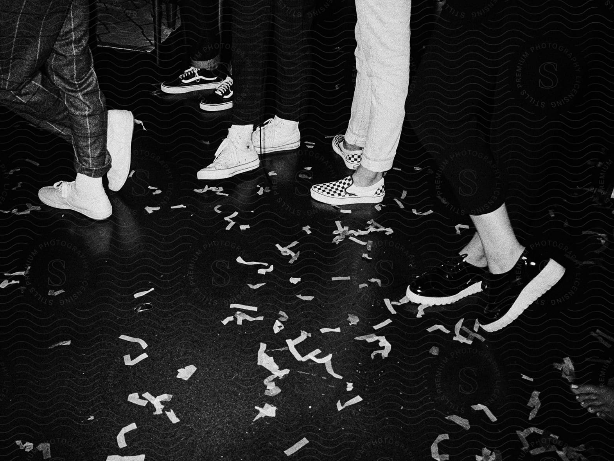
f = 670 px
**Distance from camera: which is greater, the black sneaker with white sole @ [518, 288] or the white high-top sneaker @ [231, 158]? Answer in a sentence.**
The farther one is the white high-top sneaker.

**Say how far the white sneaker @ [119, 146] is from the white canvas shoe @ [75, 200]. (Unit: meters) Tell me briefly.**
About 0.23 metres.

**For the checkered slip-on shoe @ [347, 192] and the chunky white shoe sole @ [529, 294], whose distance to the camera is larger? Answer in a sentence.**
It's the checkered slip-on shoe.

